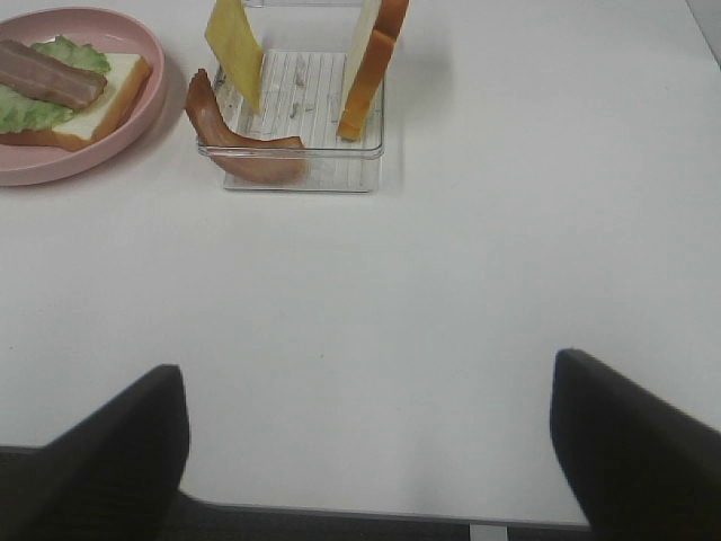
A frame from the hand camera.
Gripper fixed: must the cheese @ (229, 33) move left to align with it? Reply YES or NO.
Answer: NO.
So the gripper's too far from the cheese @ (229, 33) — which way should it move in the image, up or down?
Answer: Up.
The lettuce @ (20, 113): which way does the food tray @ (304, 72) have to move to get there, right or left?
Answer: Left.
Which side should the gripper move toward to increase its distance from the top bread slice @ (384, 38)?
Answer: Left.
